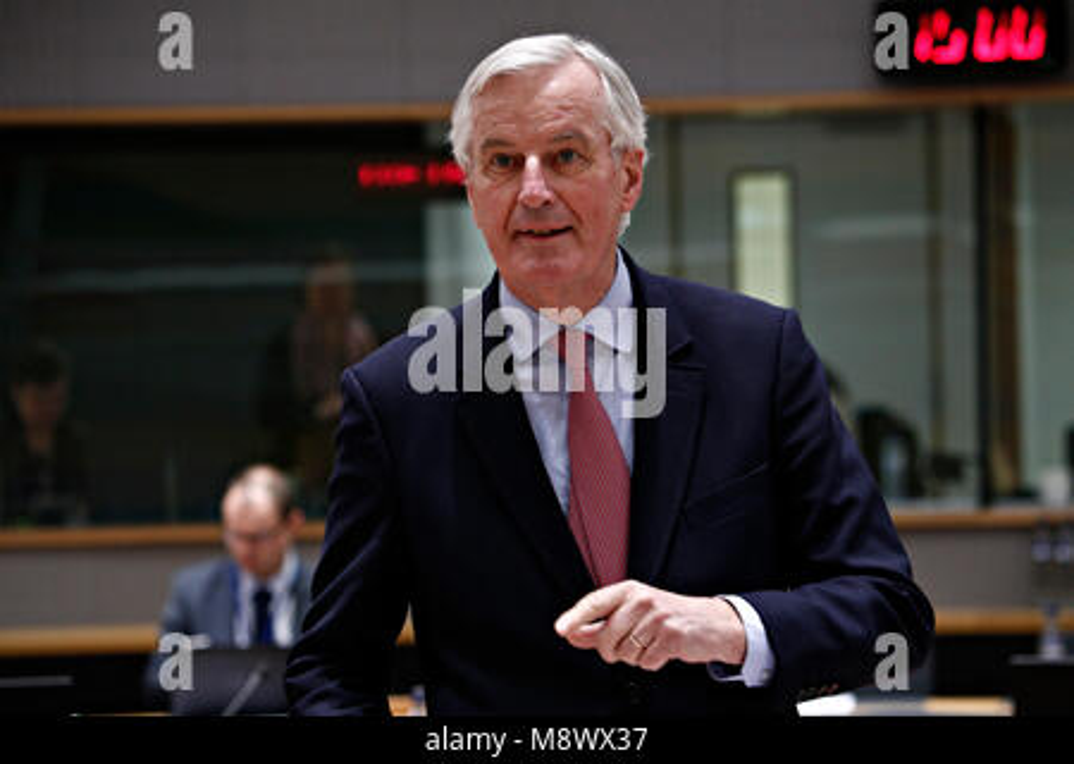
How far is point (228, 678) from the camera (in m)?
5.60
